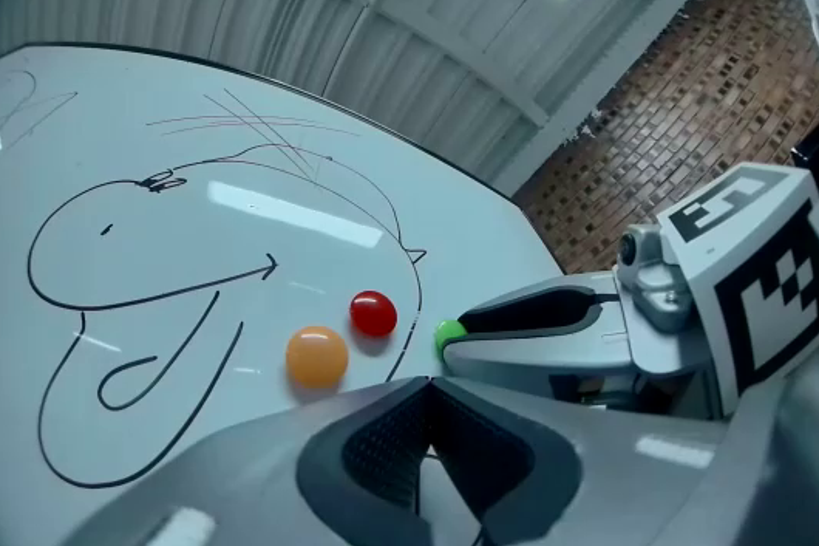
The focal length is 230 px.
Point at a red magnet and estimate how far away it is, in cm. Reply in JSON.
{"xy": [373, 313], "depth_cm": 12.7}
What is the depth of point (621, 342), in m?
0.080
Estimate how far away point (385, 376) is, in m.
0.116
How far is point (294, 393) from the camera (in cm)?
8.6
